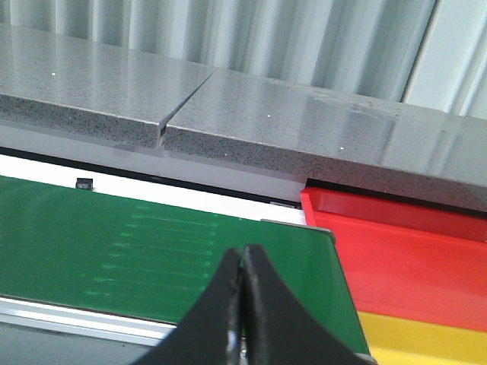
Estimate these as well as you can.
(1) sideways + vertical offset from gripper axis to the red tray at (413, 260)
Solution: Right: 219 millimetres, down: 208 millimetres
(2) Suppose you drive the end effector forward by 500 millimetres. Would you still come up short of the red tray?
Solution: No
